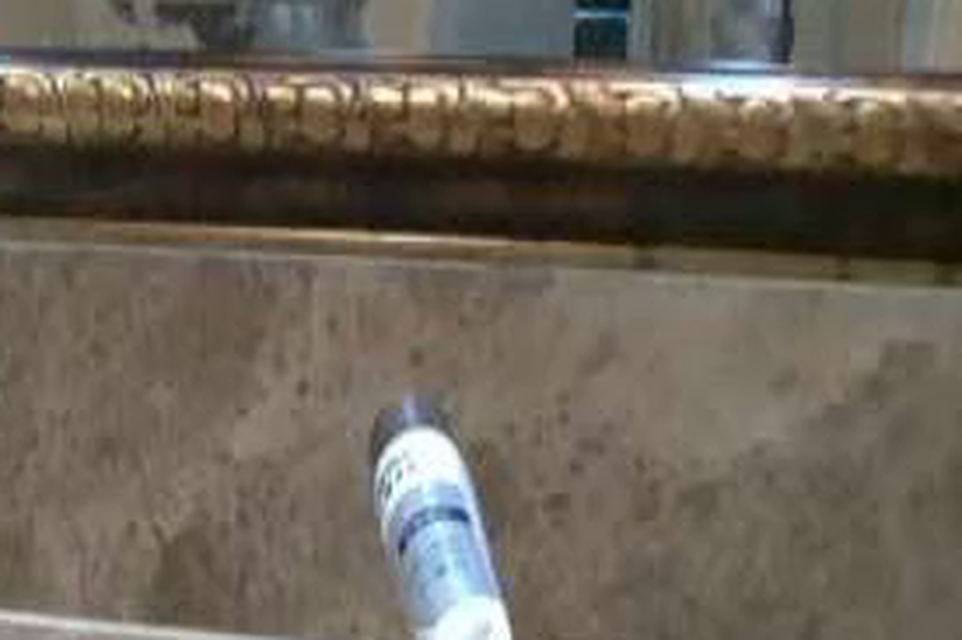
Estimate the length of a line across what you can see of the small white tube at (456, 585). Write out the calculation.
Real size ≈ 1.9 cm
Edge pixels: (404, 598), (495, 576)
Apparent size = √((495 - 404)² + (598 - 576)²) = 94 px
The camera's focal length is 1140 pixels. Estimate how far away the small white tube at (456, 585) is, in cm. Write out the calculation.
Distance = focal length · real size / apparent size = 1140 · 1.9 / 94 = 23.0 cm
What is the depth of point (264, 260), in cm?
44.6
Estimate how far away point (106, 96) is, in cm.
42.7
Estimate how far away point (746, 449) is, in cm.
43.1
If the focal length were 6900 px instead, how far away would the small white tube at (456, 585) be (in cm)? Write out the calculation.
Distance = focal length · real size / apparent size = 6900 · 1.9 / 94 = 139.5 cm
